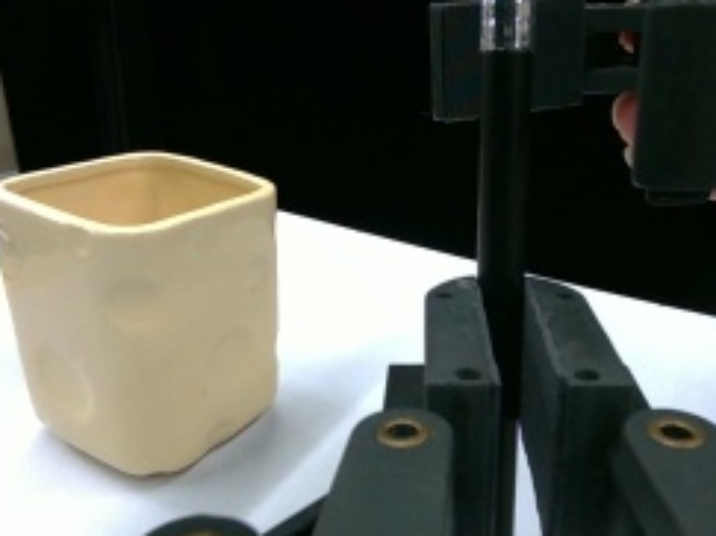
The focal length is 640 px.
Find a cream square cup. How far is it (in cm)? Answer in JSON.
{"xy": [134, 231], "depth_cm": 20.7}
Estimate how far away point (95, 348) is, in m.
0.23
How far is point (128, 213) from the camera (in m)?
0.28
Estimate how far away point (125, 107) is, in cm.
120.7
